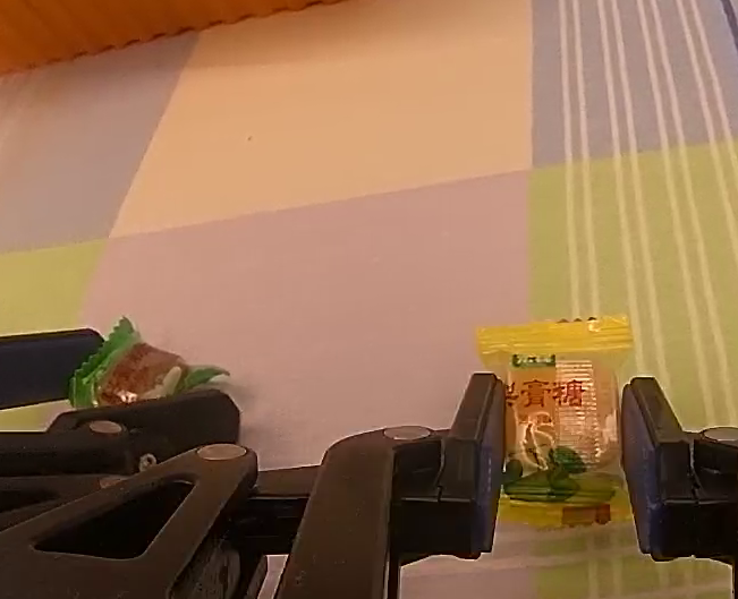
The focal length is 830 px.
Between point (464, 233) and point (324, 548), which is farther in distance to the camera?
point (464, 233)

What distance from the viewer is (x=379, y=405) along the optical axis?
218mm

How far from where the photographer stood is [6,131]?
1.186 ft

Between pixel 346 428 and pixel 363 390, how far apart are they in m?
0.01

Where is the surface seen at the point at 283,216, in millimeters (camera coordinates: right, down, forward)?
(-28, -26, 272)

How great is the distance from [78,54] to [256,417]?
0.24 m

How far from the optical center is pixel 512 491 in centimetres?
13.8

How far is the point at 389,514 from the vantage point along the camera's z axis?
82mm

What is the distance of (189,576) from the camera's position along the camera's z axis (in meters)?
0.07

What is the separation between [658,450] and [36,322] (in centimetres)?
23.1

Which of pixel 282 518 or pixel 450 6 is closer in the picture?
pixel 282 518

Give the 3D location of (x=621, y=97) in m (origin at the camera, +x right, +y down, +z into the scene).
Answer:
(0.081, -0.065, 0.261)

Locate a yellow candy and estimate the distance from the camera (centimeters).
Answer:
(562, 426), 14.0 centimeters

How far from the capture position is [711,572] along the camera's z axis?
6.46 inches

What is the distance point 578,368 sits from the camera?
147mm

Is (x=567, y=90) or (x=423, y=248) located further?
(x=567, y=90)

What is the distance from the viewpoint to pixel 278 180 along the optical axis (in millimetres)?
284
